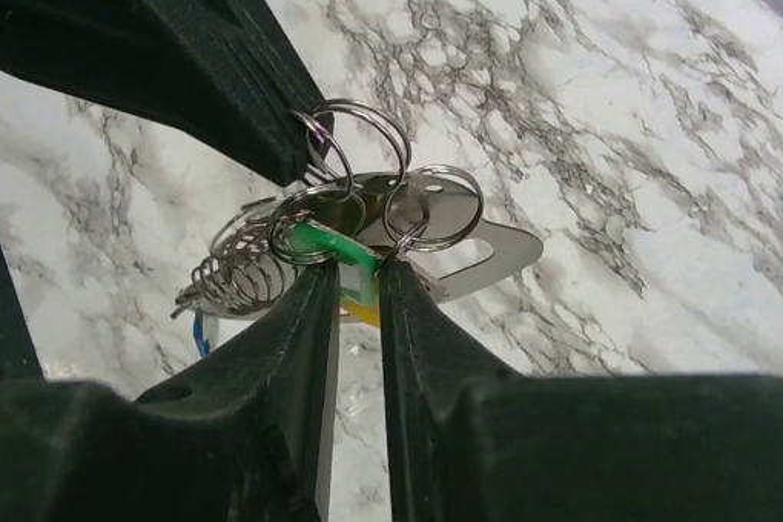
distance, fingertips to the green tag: 0.6cm
